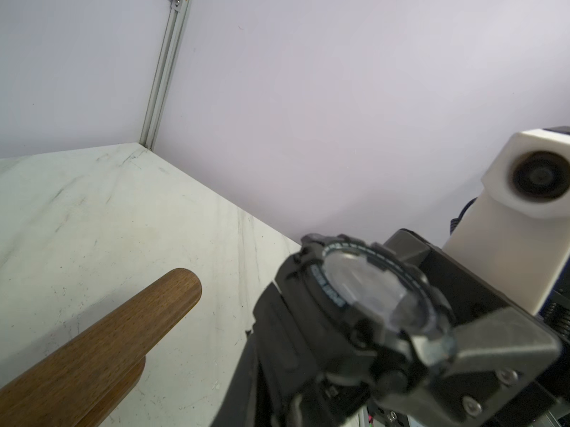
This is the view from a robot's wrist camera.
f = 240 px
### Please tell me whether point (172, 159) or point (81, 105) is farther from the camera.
point (172, 159)

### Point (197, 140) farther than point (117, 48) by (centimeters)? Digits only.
20.3

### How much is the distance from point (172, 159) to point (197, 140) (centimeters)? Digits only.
11.1

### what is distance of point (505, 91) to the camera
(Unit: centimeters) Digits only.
55.4

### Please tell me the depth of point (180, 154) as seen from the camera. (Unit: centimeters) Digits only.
74.5

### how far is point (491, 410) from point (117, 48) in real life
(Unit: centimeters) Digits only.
74.7

